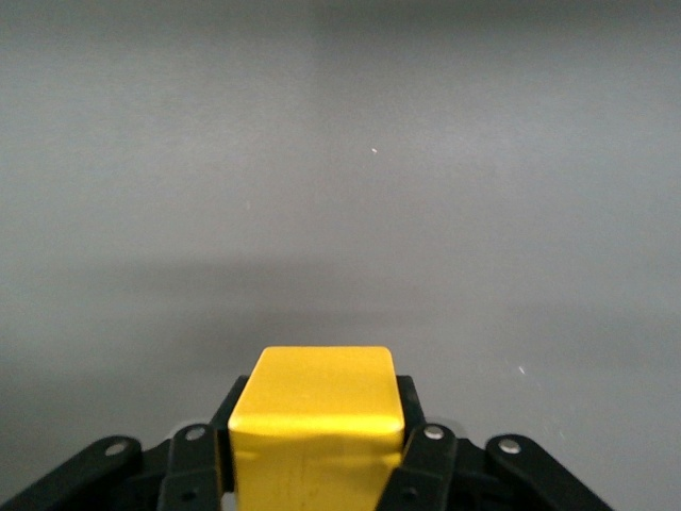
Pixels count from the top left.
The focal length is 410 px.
(1) block visible? (Y/N)
Solution: Y
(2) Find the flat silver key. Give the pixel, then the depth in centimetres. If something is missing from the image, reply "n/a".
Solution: n/a
